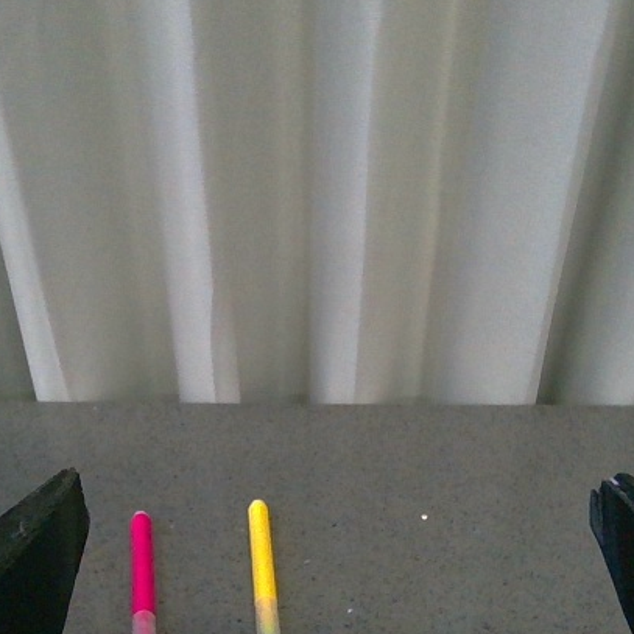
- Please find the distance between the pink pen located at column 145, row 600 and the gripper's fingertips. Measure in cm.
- about 37.3 cm
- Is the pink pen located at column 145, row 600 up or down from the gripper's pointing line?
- down
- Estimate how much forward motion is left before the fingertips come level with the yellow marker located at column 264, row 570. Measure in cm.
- about 23.1 cm
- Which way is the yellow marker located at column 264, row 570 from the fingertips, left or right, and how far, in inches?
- 0.8 in left
